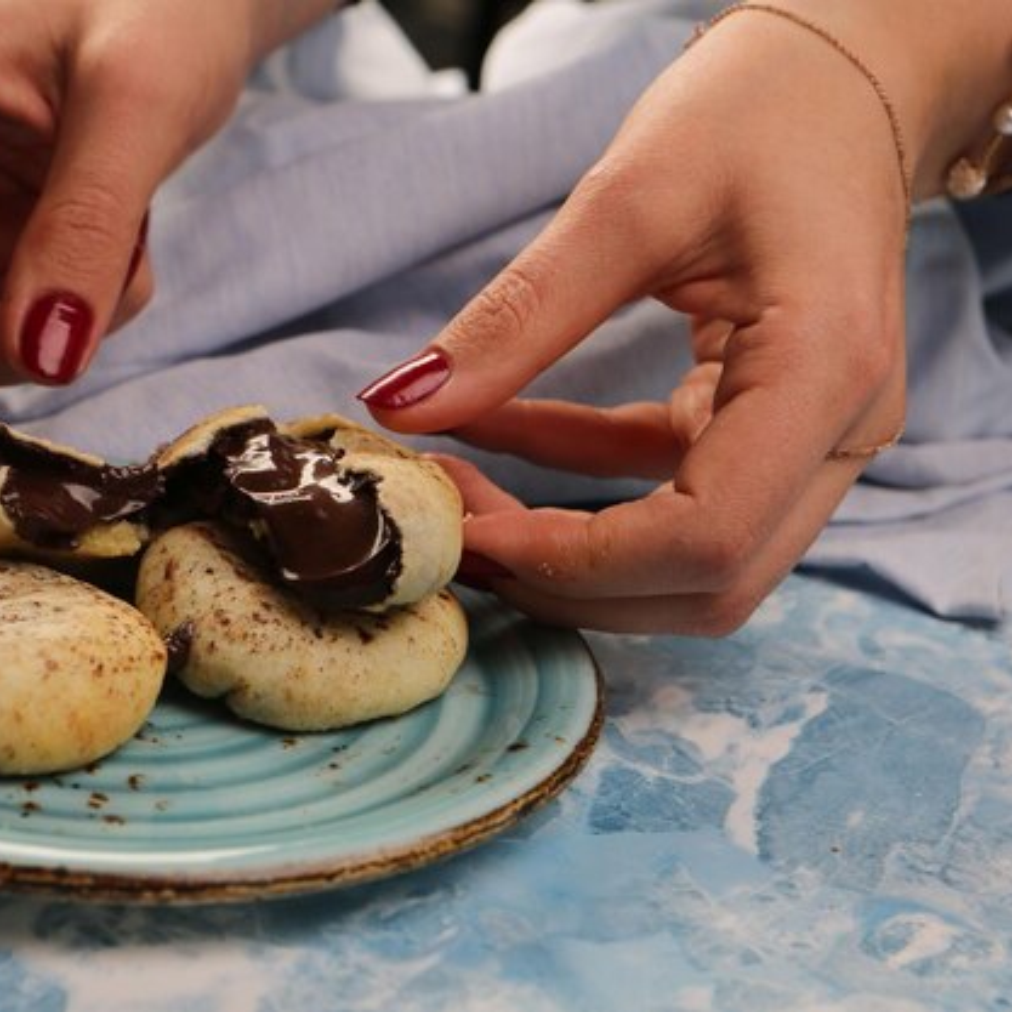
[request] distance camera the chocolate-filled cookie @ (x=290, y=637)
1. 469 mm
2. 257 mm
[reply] 1.
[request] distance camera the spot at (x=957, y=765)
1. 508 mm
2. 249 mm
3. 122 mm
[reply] 1.
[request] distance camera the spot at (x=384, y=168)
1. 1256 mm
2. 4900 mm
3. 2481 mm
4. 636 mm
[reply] 4.
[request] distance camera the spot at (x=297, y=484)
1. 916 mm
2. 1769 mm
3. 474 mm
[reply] 3.
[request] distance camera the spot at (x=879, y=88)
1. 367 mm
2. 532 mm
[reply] 2.
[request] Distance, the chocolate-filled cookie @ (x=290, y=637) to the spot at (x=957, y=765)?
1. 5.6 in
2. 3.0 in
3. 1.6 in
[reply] 1.
